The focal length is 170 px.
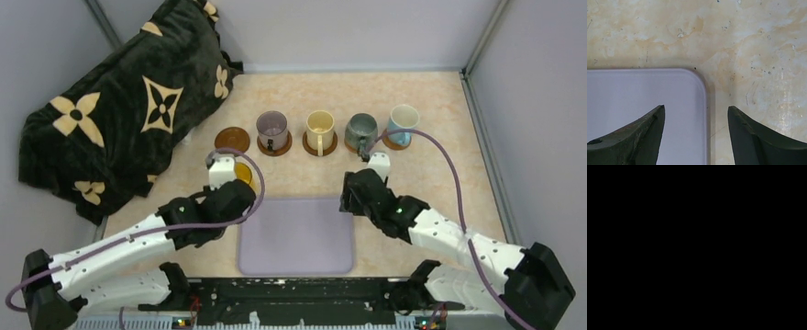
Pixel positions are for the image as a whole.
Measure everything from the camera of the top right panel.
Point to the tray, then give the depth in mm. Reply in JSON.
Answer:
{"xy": [626, 111], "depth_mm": 250}

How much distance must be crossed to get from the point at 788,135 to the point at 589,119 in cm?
28.3

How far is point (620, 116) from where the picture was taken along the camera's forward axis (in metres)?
0.253

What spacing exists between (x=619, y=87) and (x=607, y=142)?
192mm

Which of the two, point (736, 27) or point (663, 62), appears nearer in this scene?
point (736, 27)

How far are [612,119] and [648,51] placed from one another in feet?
0.378

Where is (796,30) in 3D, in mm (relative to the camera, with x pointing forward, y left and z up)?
(195, -115, 60)

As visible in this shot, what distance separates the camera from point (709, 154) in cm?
22.5

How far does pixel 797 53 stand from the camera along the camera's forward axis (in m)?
0.196

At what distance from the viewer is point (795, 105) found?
19.8 centimetres

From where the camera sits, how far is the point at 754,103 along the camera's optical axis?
0.209 meters

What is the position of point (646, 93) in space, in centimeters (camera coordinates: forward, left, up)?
(24.1, 7.1, -1.6)

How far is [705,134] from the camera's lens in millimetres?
222

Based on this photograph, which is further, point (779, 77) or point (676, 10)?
point (676, 10)

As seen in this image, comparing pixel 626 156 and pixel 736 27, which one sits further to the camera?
pixel 736 27

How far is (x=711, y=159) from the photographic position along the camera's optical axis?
225mm

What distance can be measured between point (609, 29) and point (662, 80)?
11.2 cm

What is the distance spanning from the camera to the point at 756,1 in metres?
0.204
